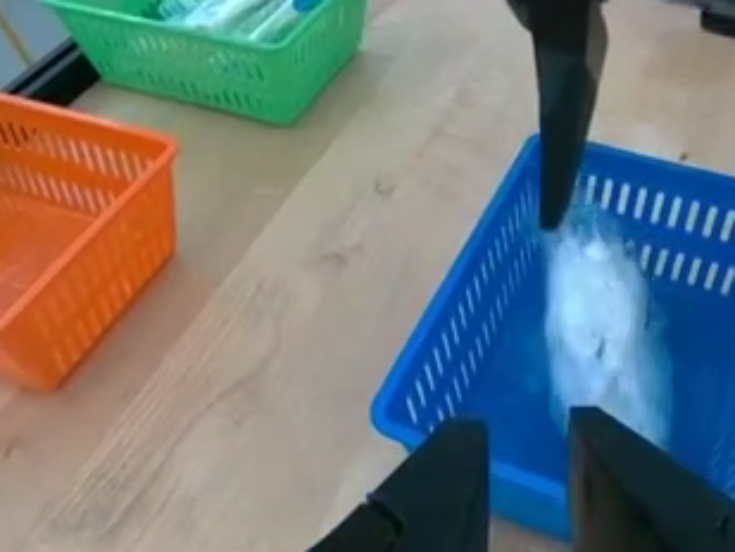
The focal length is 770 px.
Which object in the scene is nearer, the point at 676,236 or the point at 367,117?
the point at 676,236

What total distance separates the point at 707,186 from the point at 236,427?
19.9 cm

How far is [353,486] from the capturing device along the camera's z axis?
0.27 m

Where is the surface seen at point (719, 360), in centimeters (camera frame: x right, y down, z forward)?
(13.8, 3.3, 28.8)

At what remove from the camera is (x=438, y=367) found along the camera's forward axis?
25.5 centimetres

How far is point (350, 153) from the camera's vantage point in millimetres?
402

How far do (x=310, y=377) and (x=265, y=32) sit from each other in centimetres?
20.6

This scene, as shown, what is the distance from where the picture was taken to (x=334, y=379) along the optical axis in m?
0.31

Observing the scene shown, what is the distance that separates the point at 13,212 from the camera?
1.284ft

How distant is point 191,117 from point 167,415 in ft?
0.63

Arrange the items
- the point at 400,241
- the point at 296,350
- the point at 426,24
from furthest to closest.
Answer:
the point at 426,24 → the point at 400,241 → the point at 296,350

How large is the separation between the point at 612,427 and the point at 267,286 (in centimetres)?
26.1

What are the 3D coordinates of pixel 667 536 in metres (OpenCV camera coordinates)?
(0.027, 0.023, 0.065)

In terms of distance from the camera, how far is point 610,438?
0.298 feet

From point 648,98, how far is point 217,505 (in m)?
0.30

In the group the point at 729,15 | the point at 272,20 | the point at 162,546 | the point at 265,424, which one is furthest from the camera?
the point at 272,20

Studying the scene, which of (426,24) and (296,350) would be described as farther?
(426,24)

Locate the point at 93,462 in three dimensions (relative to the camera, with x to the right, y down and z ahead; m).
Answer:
(-0.100, 0.069, 0.294)

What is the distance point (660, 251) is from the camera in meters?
0.31

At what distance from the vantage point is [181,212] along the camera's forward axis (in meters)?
0.38

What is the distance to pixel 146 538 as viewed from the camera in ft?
0.89

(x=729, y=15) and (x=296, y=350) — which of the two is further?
(x=296, y=350)

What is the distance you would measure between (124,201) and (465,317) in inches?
5.48
